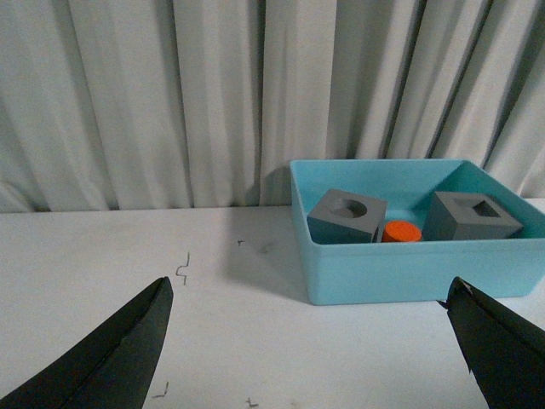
lateral delta fingertips to the box at (400,273)
Use cm. Roughly is fine. Don't use digits. right: fourteen centimetres
